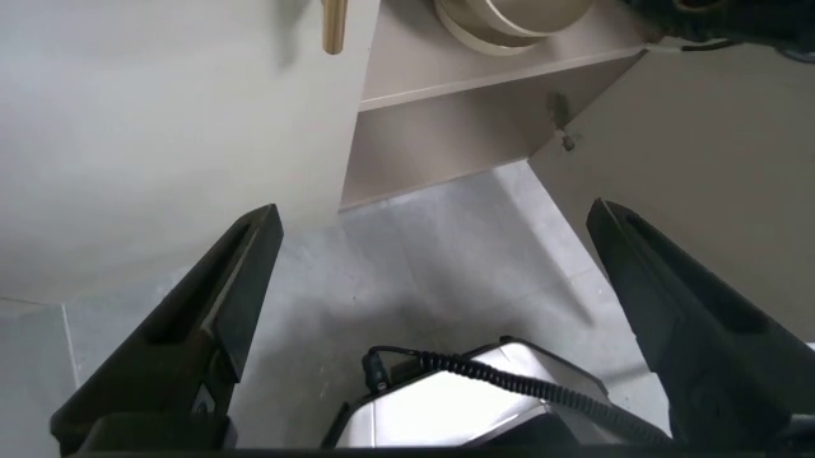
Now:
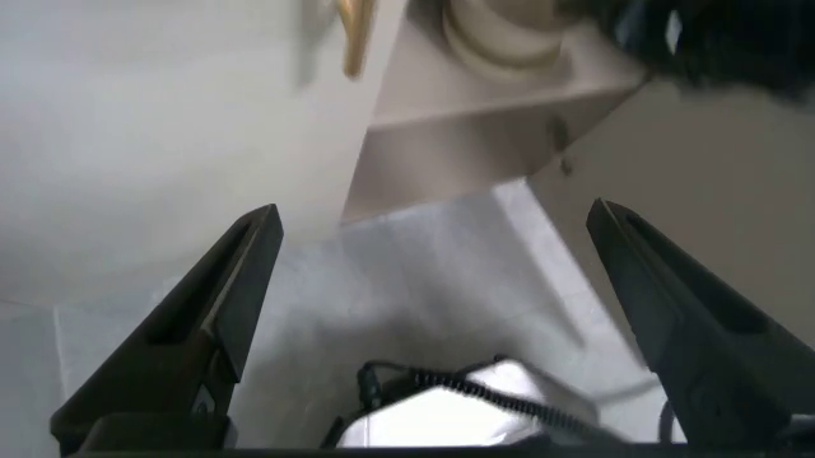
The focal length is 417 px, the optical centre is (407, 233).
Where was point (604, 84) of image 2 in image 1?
[603, 53]
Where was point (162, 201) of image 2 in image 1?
[155, 193]
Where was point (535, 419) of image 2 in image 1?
[542, 399]
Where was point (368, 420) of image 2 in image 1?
[374, 405]
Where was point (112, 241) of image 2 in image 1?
[109, 235]
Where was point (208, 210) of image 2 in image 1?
[203, 201]
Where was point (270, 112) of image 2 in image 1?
[255, 97]
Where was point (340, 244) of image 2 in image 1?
[342, 232]
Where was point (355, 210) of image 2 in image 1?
[355, 196]
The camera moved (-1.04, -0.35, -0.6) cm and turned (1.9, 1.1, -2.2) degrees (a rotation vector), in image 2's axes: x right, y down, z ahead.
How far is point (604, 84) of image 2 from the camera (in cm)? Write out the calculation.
In image 1: (603, 53)
Lens distortion: small
Without the rotation = (603, 53) rotated by (-1.9, -1.1, 2.2) degrees = (597, 78)
Disparity in x = 597 − 604 = -7 px, too small to triangulate
Depth ≈ 49.4 cm
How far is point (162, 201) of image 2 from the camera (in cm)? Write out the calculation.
In image 1: (155, 193)
Lens distortion: small
Without the rotation = (155, 193) rotated by (-1.9, -1.1, 2.2) degrees = (146, 197)
Disparity in x = 146 − 162 = -16 px
Pixels from centre = 146 − 407 = -261 px
Depth = (focal length × move right − pixels from centre × move ahead) / disparity = (417 × (-1.04) − (-261) × (-0.6)) / (-16) = (-433.68 − 156.6) / (-16) = -590.28 / (-16) = 36.9 cm
